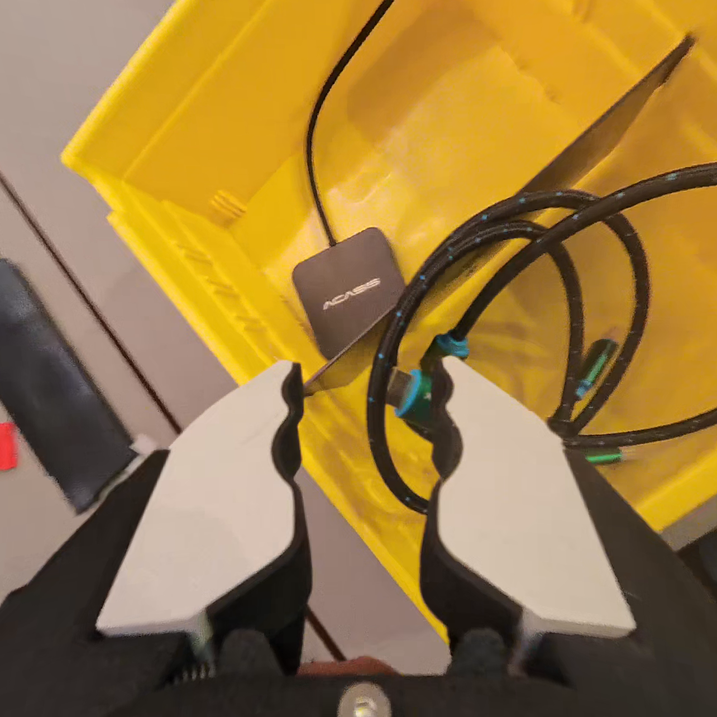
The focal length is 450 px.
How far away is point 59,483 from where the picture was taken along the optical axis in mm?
341

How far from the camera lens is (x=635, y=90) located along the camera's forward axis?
17.1 cm

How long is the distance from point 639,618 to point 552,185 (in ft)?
0.629

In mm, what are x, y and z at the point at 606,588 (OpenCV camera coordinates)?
(36, 34, 62)

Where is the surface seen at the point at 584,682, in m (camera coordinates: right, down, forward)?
(0.028, 0.040, 0.051)

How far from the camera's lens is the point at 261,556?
0.068 meters

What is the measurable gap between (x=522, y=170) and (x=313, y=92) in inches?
4.88

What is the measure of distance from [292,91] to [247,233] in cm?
8.2

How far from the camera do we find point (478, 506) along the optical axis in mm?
76

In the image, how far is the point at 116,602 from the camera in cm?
6.1

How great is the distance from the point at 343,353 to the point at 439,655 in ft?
0.671

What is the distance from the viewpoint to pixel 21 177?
34.7 centimetres

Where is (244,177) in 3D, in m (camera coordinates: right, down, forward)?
(-0.067, -0.104, 0.280)

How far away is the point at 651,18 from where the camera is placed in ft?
0.578

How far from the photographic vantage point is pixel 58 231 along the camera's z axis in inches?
13.30

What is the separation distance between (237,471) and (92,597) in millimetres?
30

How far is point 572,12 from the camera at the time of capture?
205 mm
